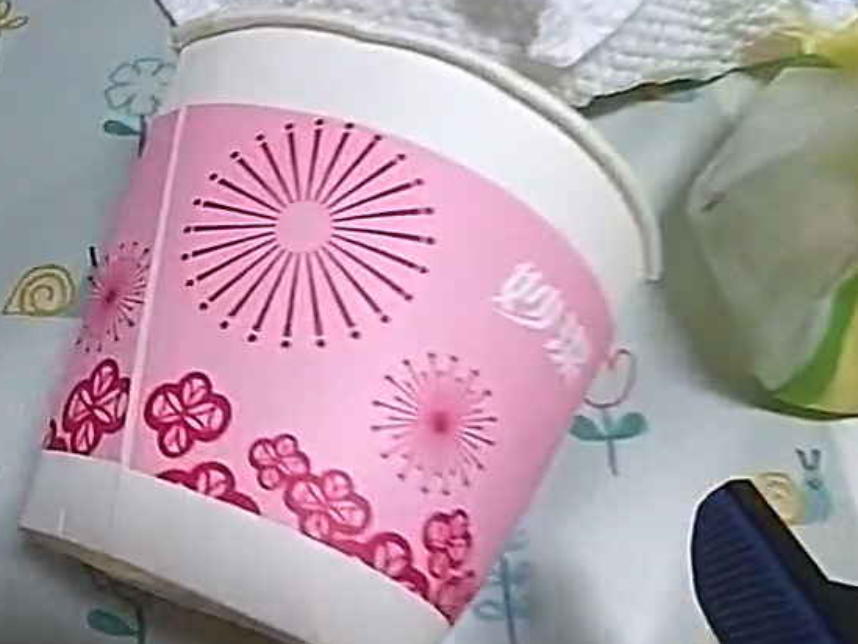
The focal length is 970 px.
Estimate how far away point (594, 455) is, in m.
0.158
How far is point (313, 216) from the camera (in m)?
0.126
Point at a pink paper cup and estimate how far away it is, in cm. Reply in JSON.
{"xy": [338, 361], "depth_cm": 11.7}
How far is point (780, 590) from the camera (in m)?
0.089
